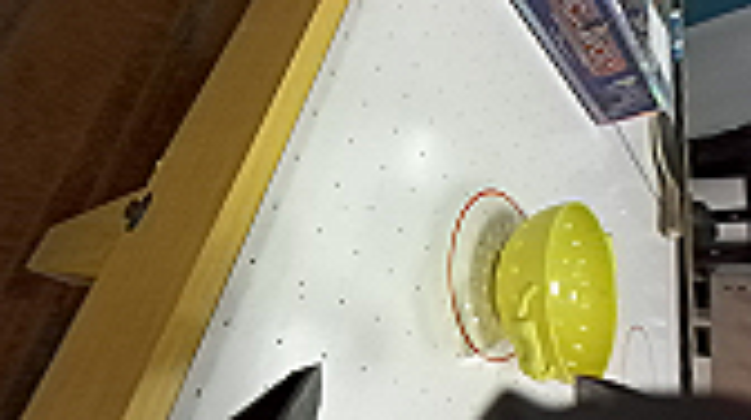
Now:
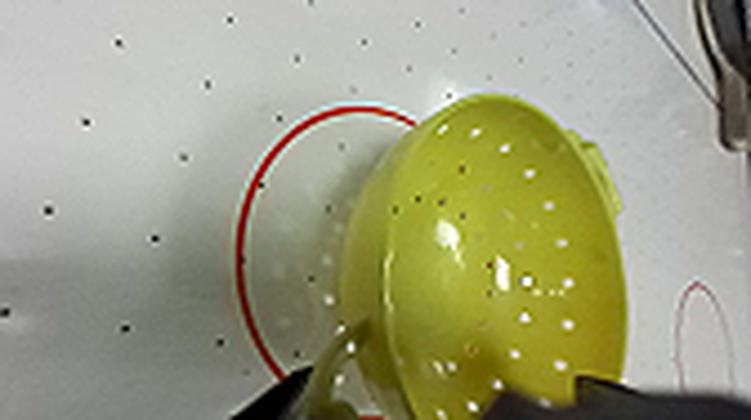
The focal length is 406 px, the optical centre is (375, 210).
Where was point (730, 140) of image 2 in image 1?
[666, 228]
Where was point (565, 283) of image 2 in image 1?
[584, 299]
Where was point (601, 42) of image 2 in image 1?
[597, 155]
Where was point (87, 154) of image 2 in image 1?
[411, 204]
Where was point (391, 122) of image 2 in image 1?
[503, 199]
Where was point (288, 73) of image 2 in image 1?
[468, 170]
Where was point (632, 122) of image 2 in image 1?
[609, 209]
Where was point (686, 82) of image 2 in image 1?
[642, 184]
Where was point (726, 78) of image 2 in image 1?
[667, 183]
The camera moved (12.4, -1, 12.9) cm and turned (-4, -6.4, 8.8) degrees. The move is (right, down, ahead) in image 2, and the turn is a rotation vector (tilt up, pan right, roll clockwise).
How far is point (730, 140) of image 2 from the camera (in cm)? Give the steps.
Match in image 1: (666, 228)
Lens distortion: small
With the camera's turn undone = (666, 228) rotated by (4, 6.4, -8.8) degrees = (739, 147)
Disparity in x = 739 - 730 = 9 px, too small to triangulate
Estimated depth ≈ 45.9 cm
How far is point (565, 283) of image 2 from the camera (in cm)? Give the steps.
Match in image 1: (584, 299)
Lens distortion: small
With the camera's turn undone = (584, 299) rotated by (4, 6.4, -8.8) degrees = (652, 237)
Disparity in x = 652 - 565 = 87 px
Pixels from centre = 652 - 375 = 277 px
Depth = (focal length × move right - pixels from centre × move ahead) / disparity = (406 × 12.4 - 277 × 12.9) / 87 = (5034.4 - 3573.3) / 87 = 1461.1 / 87 = 16.8 cm
